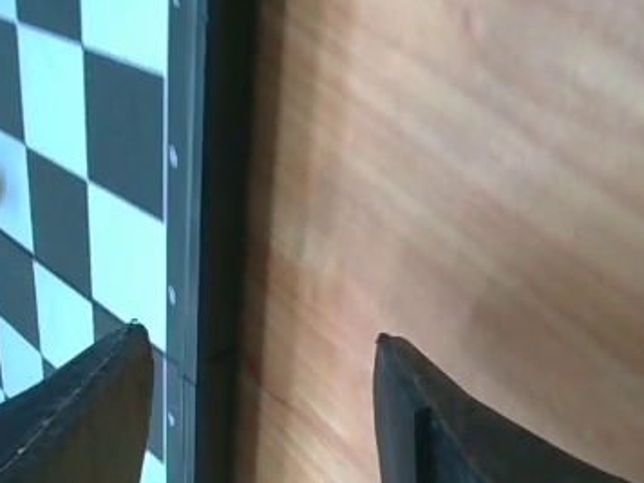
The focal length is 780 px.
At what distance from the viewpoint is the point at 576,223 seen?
13.2 cm

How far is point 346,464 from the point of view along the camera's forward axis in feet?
0.63

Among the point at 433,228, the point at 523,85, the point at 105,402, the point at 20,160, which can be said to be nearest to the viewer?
the point at 105,402

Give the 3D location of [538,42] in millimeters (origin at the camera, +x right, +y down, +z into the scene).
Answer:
(35, -33, 129)

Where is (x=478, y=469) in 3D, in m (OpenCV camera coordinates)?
(0.016, 0.023, 0.080)

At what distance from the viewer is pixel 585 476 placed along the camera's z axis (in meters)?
0.08

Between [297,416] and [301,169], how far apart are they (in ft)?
0.22

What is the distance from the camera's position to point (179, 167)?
6.83 inches

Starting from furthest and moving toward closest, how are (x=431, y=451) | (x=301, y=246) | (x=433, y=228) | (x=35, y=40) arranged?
(x=35, y=40) > (x=301, y=246) > (x=433, y=228) > (x=431, y=451)

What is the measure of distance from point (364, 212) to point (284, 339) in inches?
1.86

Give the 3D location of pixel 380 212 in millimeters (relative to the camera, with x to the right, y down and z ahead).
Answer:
(12, -6, 162)

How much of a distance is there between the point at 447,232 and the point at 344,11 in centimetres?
4.9

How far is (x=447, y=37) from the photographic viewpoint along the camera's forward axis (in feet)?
0.46

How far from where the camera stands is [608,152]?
0.410ft

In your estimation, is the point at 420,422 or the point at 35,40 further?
the point at 35,40

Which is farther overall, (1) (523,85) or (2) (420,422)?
(1) (523,85)

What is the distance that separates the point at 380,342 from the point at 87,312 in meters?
0.12

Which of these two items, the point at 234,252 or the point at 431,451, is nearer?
the point at 431,451

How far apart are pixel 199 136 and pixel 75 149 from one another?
0.191 feet

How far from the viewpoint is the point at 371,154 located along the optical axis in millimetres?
161

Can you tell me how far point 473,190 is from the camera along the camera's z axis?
0.475 feet

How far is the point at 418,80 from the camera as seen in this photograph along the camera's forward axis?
14.8 cm
